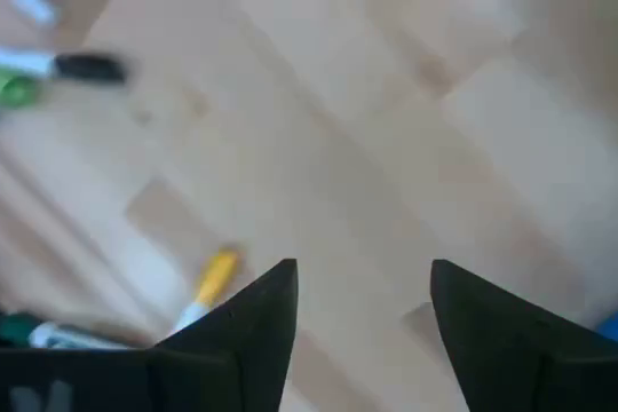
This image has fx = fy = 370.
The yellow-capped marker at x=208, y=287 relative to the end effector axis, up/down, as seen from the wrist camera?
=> 6.3 centimetres down
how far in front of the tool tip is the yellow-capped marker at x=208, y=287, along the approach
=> 8.8 centimetres
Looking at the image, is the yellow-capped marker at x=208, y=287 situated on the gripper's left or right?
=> left
